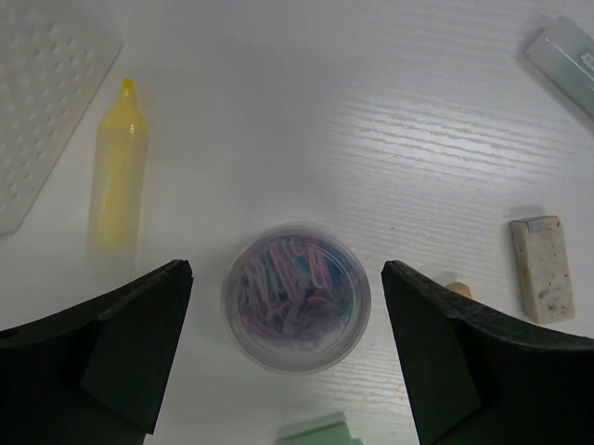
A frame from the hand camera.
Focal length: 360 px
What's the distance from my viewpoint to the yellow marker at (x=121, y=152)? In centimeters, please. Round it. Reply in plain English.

The yellow marker at (x=121, y=152) lies at roughly 18 centimeters from the camera.

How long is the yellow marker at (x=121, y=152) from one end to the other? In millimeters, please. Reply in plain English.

The object referred to as the yellow marker at (x=121, y=152) is roughly 102 millimeters long.

